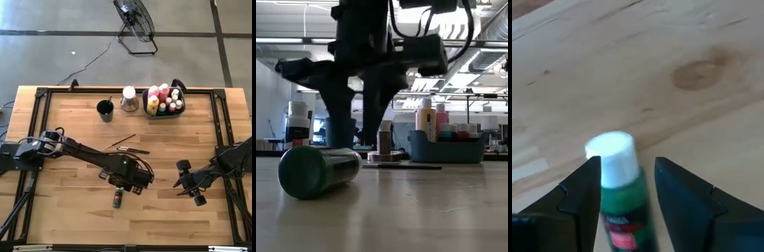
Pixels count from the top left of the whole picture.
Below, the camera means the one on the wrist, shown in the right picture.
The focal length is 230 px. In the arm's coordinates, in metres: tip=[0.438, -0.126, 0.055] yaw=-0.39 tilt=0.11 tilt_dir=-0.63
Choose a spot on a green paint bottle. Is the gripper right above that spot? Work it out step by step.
Green paint bottle: at (622, 199)
Spot straight below the gripper: (621, 152)
Gap right in the image ≈ 0.000 m
Gap up in the image ≈ -0.027 m
Image right, in the arm's axes = (cos(yaw), sin(yaw)) = (cos(-0.39), sin(-0.39)) = (0.925, -0.380)
Image up, in the arm's axes = (-sin(yaw), cos(yaw)) = (0.380, 0.925)
Move = gap right × image right + gap up × image up = 0.000 × (0.925, -0.380) + (-0.027) × (0.380, 0.925) = (-0.010, -0.025) m
New position = tip + move = (0.438, -0.126) + (-0.010, -0.025) = (0.428, -0.151) m
Distance to move = √((-0.010)² + (-0.025)²) = 0.027 m
Lined up (within 0.02 m)? 0.027 ≥ 0.02, so no
